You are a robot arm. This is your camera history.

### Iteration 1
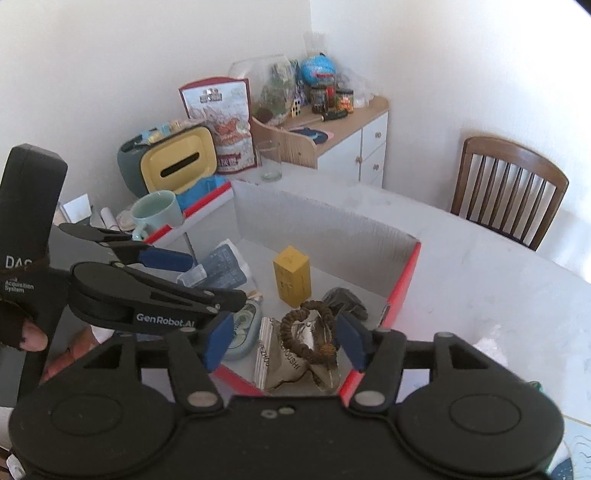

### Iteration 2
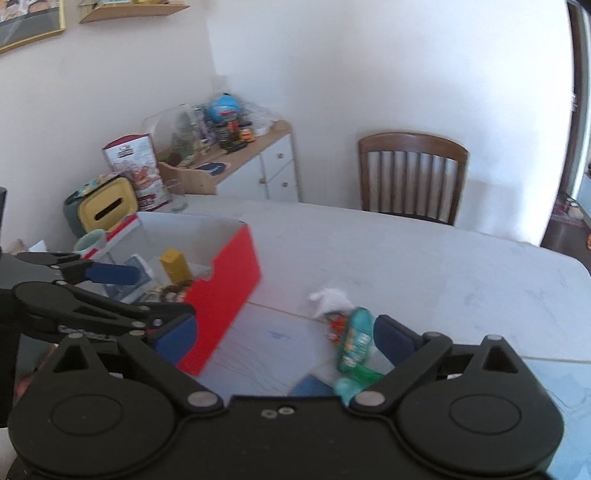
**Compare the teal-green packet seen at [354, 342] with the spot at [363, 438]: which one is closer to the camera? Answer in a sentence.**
Of the teal-green packet seen at [354, 342] and the spot at [363, 438], nearest the camera position is the spot at [363, 438].

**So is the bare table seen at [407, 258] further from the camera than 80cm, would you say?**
No

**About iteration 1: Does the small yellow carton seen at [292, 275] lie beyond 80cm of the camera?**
No

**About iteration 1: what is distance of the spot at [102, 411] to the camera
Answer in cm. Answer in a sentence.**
The distance from the camera to the spot at [102, 411] is 4.2cm.

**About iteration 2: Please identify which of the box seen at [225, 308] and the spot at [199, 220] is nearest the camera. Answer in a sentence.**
Of the box seen at [225, 308] and the spot at [199, 220], nearest the camera position is the box seen at [225, 308].

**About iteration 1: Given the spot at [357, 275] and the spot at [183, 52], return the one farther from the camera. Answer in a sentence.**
Depth comparison of the spot at [357, 275] and the spot at [183, 52]: the farther is the spot at [183, 52].

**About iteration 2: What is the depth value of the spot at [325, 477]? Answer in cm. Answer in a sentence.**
The spot at [325, 477] appears at a camera distance of 3.5cm.

